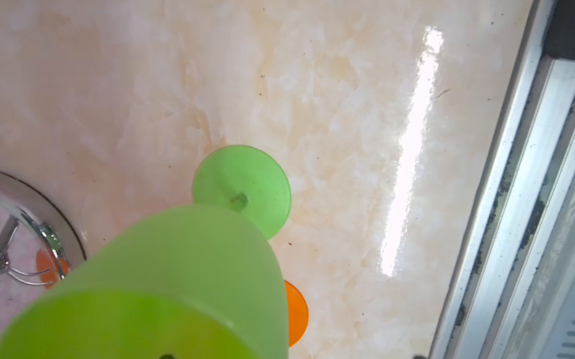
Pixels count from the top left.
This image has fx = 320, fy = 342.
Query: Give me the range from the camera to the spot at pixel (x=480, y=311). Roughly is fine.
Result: The z-distance from the camera to the spot at pixel (x=480, y=311) is 26 cm.
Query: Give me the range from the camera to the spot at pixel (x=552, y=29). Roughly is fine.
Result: The z-distance from the camera to the spot at pixel (x=552, y=29) is 20 cm.
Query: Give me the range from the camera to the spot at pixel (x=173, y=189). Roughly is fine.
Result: The z-distance from the camera to the spot at pixel (x=173, y=189) is 24 cm.
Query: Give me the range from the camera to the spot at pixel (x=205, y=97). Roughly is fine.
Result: The z-distance from the camera to the spot at pixel (x=205, y=97) is 22 cm.
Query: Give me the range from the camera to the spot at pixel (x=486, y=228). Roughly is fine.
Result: The z-distance from the camera to the spot at pixel (x=486, y=228) is 25 cm.
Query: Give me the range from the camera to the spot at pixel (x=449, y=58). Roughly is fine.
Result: The z-distance from the camera to the spot at pixel (x=449, y=58) is 21 cm.
